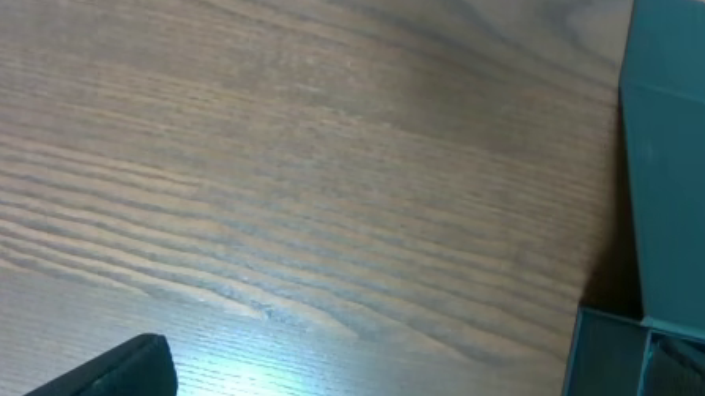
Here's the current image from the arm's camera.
Q: how far between pixel (576, 163) and pixel (538, 44)
Report lengths in centimeters. Just the number.
A: 8.9
Q: Next, the distance between pixel (407, 254) and pixel (407, 338). Report lengths in centimeters. Just the number.
A: 5.4
Q: need distance pixel (365, 330) to pixel (261, 27)
Report lengths in centimeters. Just the number.
A: 21.5
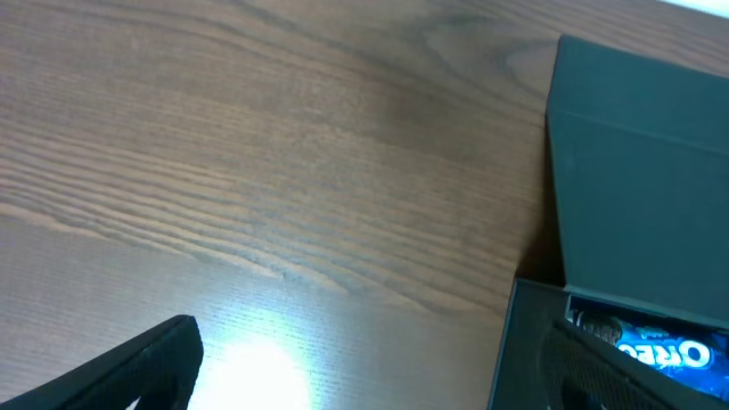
Q: how far between pixel (556, 353) and pixel (252, 280)
Report lengths in centimeters. Just the number.
A: 28.3
Q: Next, the distance between pixel (37, 50) and pixel (491, 357). Report lengths in centimeters. Just the number.
A: 49.5
Q: need distance pixel (162, 361) to pixel (99, 129)
Report lengths in centimeters. Just the number.
A: 33.2
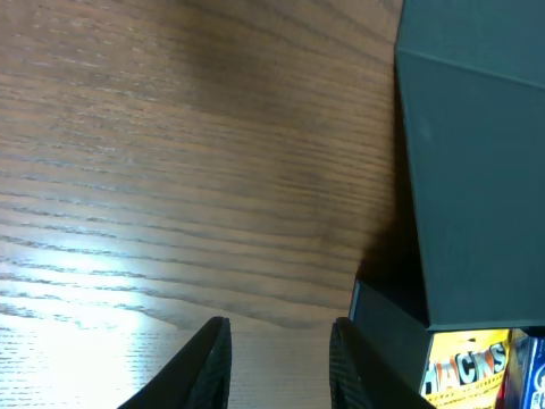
Q: how far between pixel (153, 158) and pixel (371, 76)
Report lengths in centimeters. Just the number.
A: 15.3
Q: Next, the distance between pixel (355, 193) and pixel (59, 336). Report lengths in centimeters. Just the number.
A: 21.1
Q: need distance pixel (208, 250) to pixel (444, 78)
Report lengths in centimeters. Just the number.
A: 20.3
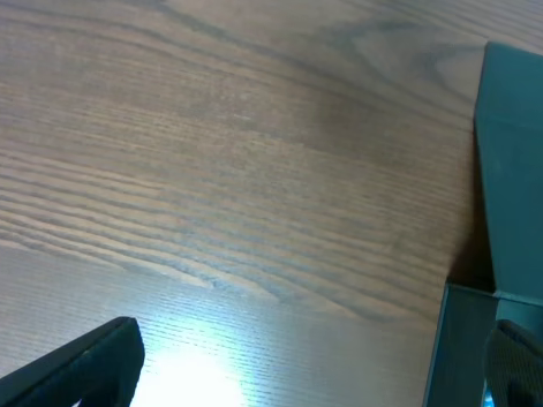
Q: how far between pixel (369, 46) and pixel (434, 295)
Report lengths in centimeters. Just the number.
A: 24.3
Q: Next, the distance between pixel (489, 314) and pixel (100, 138). Report lengths in centimeters. Just the number.
A: 35.2
Q: need distance pixel (70, 248) to pixel (120, 301)
Report lengths in centimeters. Just the number.
A: 6.3
